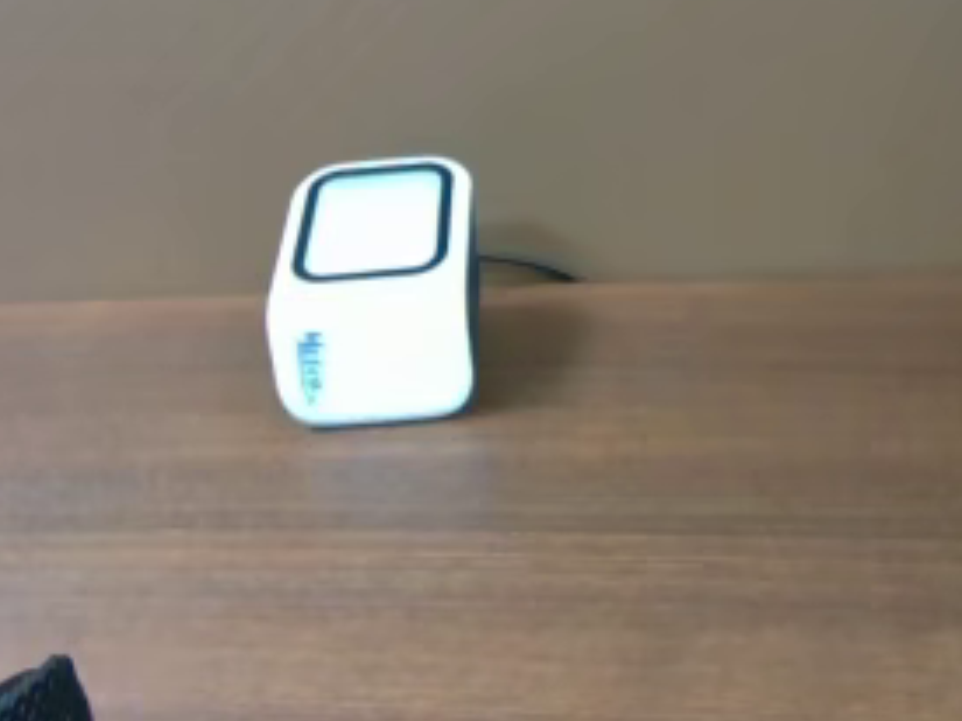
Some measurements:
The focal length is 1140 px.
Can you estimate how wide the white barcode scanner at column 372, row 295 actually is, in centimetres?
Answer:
9.2 centimetres
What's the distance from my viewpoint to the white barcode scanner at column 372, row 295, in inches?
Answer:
19.8 inches
